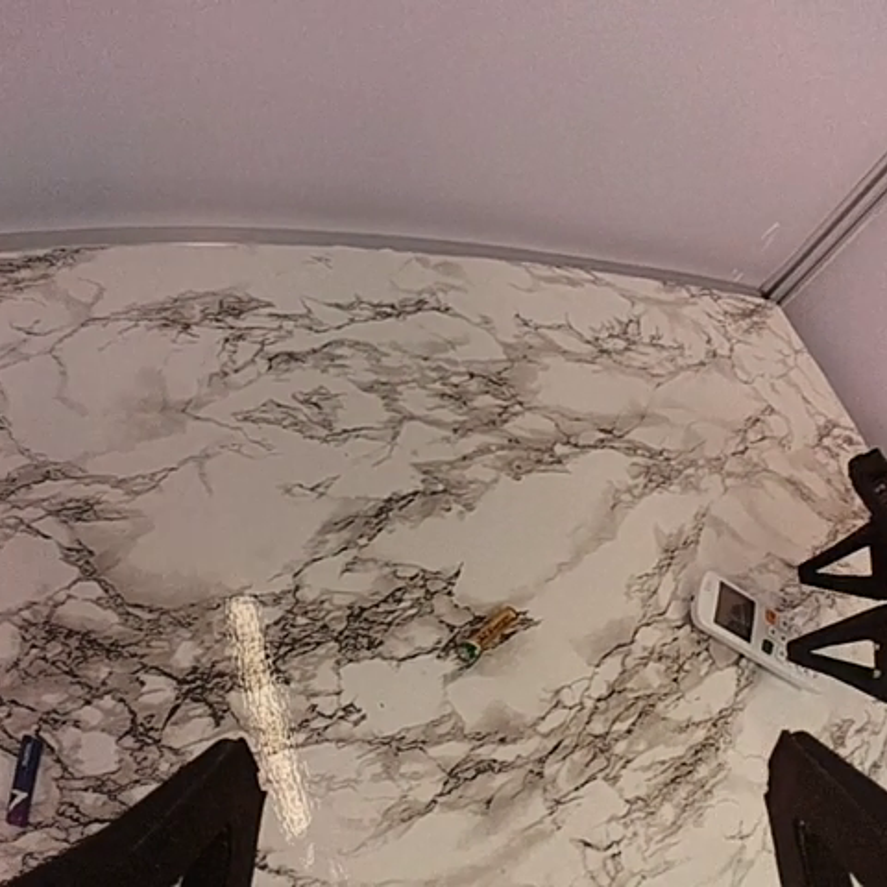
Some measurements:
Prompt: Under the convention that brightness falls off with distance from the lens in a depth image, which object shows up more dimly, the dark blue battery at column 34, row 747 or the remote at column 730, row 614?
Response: the remote

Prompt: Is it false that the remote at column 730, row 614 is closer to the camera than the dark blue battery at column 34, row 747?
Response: yes

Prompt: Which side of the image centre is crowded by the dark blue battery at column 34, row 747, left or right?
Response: left

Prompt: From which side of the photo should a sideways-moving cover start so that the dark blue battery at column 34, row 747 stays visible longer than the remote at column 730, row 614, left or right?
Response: right

